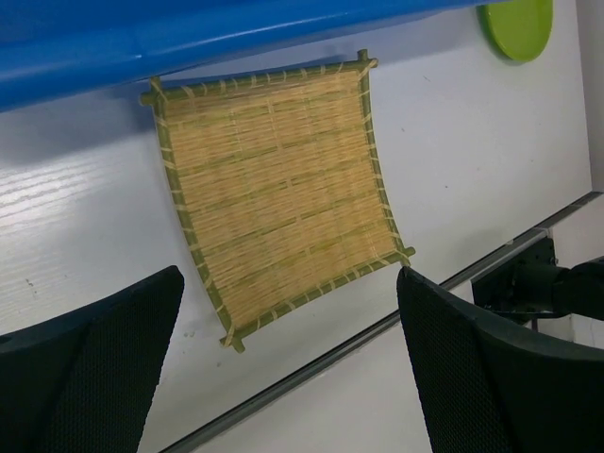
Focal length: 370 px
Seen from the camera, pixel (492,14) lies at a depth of 46.3 centimeters.
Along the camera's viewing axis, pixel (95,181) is 26.9 centimeters out.
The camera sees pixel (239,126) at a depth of 31.7 centimeters.
